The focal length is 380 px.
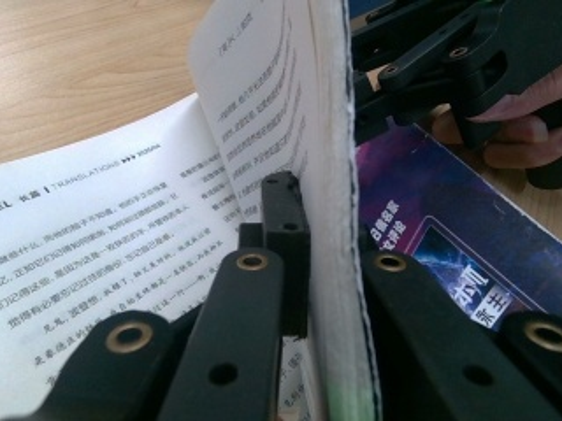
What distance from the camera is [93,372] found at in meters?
0.052

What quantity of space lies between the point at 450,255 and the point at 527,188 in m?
0.087

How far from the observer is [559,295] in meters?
0.155

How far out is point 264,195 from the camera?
0.099 m

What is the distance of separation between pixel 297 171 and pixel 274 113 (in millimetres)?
25

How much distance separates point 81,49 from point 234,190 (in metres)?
0.122

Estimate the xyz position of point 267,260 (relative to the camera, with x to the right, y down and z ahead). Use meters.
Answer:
(-0.003, 0.010, 0.077)

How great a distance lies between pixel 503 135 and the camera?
0.601 ft

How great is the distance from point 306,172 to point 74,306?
0.289 feet

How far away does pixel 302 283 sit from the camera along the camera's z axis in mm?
86

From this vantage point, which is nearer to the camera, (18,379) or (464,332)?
(464,332)

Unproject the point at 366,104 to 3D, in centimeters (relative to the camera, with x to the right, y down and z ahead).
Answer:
(3.3, -4.2, 15.0)

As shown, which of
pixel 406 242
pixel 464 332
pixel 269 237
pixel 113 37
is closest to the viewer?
pixel 464 332

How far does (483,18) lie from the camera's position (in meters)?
0.133

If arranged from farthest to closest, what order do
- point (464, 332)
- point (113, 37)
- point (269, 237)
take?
point (113, 37)
point (269, 237)
point (464, 332)

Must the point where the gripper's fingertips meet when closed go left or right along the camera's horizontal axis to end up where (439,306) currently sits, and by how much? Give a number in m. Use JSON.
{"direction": "right", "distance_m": 0.019}

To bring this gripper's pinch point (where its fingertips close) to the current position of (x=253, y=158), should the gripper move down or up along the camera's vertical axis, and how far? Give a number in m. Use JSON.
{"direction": "up", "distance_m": 0.026}

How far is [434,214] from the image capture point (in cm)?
16.8

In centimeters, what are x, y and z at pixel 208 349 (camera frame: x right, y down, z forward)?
(-1.1, 2.0, 5.5)

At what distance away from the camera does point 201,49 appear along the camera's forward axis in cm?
16.6

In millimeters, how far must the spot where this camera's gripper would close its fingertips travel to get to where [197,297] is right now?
47

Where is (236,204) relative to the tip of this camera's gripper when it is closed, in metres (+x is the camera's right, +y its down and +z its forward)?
(-0.026, -0.010, 0.046)

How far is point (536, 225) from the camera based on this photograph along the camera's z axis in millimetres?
174

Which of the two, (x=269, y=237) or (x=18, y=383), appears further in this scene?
(x=18, y=383)

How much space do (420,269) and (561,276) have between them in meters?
0.124

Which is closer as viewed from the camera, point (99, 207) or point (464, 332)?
point (464, 332)

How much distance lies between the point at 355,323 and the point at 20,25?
0.236 meters
